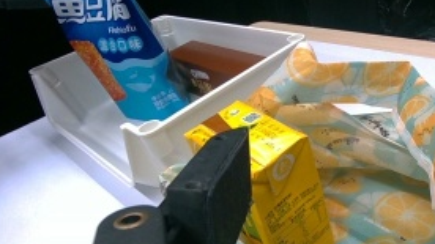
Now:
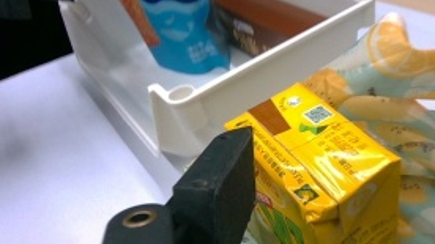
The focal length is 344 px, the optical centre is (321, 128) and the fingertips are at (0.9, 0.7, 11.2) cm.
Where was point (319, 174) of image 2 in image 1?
[253, 153]
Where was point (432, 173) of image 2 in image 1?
[360, 164]
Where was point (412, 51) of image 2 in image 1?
[317, 64]
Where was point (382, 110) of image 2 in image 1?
[310, 117]
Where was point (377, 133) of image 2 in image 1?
[310, 135]
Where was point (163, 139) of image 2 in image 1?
[135, 169]
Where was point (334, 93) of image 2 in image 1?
[267, 103]
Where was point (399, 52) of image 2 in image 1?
[308, 67]
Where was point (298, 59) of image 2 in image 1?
[245, 91]
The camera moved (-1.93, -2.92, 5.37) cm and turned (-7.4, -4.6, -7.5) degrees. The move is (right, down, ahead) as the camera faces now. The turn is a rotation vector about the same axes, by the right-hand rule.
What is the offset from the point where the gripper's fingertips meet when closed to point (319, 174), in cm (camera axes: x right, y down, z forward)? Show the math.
In image 1: (253, 153)
Lens distortion: small
With the camera's turn undone = (253, 153) rotated by (7.4, 4.6, 7.5) degrees = (281, 101)
Parallax in y = 101 - 174 = -73 px
Pixels from centre = 101 - 128 = -27 px
Depth = (focal length × move down - pixels from centre × move ahead) / parallax = (344 × (-2.92) - (-27) × 5.37) / (-73) = (-1004.48 - (-144.99)) / (-73) = -859.49 / (-73) = 11.8 cm
Right of the camera = (x - centre x) × depth / focal length = (319 - 321) × 11.8 / 344 = -0.1 cm
Down from the camera = (y - centre y) × depth / focal length = (174 - 128) × 11.8 / 344 = 1.6 cm
From the fingertips = (right, down, depth) - fingertips = (-0.1, 1.6, 11.8) - (0.9, 0.7, 11.2) = (-1.0, 0.9, 0.6) cm
Is that point where the fingertips would close? maybe
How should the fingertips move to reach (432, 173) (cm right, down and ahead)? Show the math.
In image 1: (360, 164)
Lens distortion: small
With the camera's turn undone = (360, 164) rotated by (7.4, 4.6, 7.5) degrees = (386, 126)
Parallax in y = 126 - 173 = -47 px
Pixels from centre = 126 - 128 = -2 px
Depth = (focal length × move down - pixels from centre × move ahead) / parallax = (344 × (-2.92) - (-2) × 5.37) / (-47) = (-1004.48 - (-10.74)) / (-47) = -993.74 / (-47) = 21.1 cm
Right of the camera = (x - centre x) × depth / focal length = (432 - 321) × 21.1 / 344 = 6.8 cm
Down from the camera = (y - centre y) × depth / focal length = (173 - 128) × 21.1 / 344 = 2.8 cm
From the fingertips = (right, down, depth) - fingertips = (6.8, 2.8, 21.1) - (0.9, 0.7, 11.2) = (5.9, 2.1, 9.9) cm
Is that point where the fingertips would close? no
